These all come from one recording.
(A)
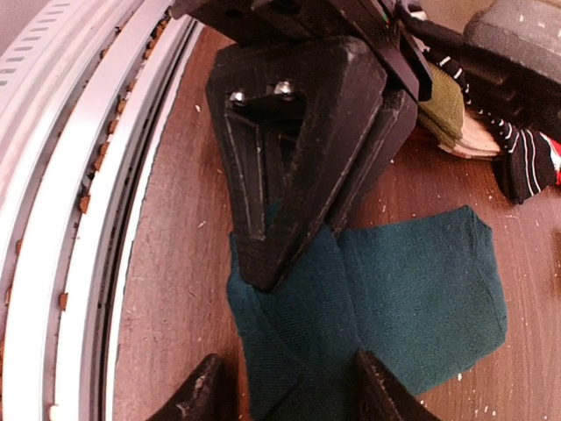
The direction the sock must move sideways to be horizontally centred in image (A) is left.
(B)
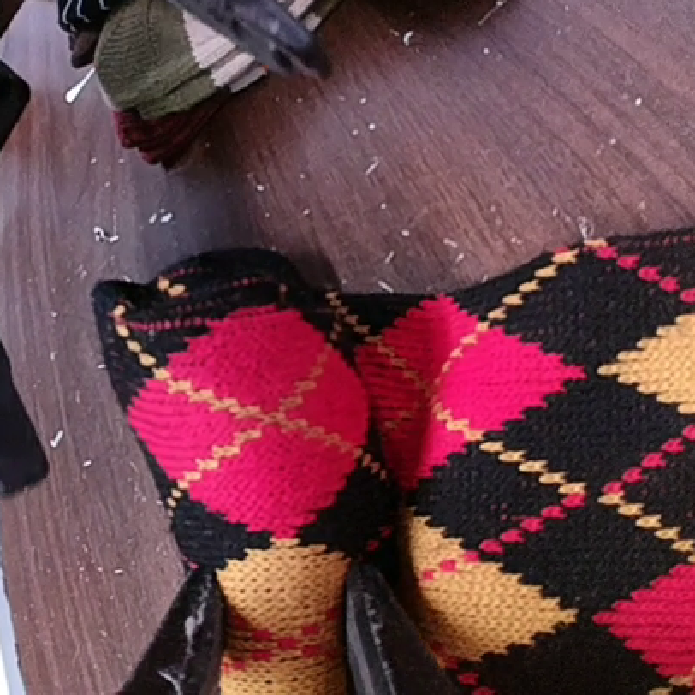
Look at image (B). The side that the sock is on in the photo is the left.
